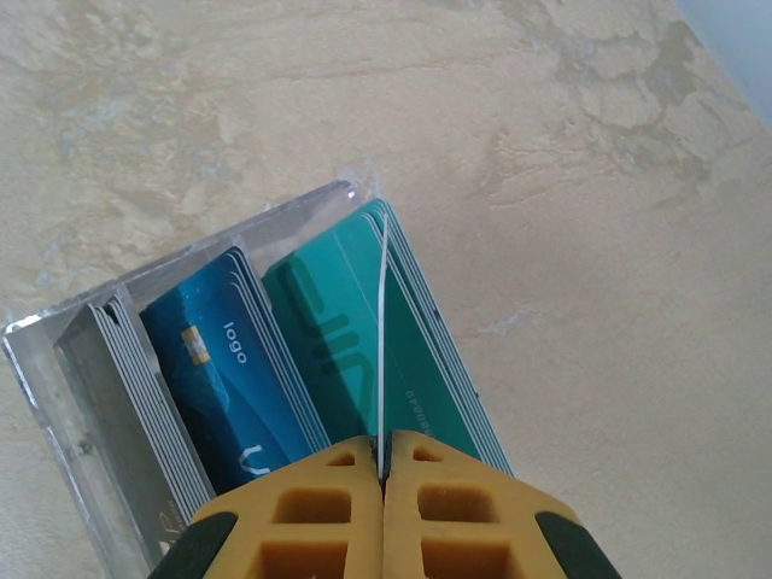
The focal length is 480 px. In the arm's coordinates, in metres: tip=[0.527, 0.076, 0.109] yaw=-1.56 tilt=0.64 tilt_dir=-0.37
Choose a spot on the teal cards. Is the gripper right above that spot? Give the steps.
Teal cards: at (338, 350)
Spot straight below the gripper: (355, 430)
Error right in the picture: about -0.005 m
Error up in the picture: about 0.021 m
Picture right, in the arm's axes = (cos(yaw), sin(yaw)) = (cos(-1.56), sin(-1.56)) = (0.011, -1.000)
Picture up, in the arm's axes = (-sin(yaw), cos(yaw)) = (1.000, 0.011)
Move = error right * picture right + error up * picture up = -0.005 * (0.011, -1.000) + 0.021 * (1.000, 0.011) = (0.021, 0.005) m
New position = tip + move = (0.527, 0.076) + (0.021, 0.005) = (0.548, 0.081) m
Length of the move = sqrt(0.021^2 + 0.005^2) = 0.022 m
Lined up (within 0.02 m)? 0.022 >= 0.02, so no
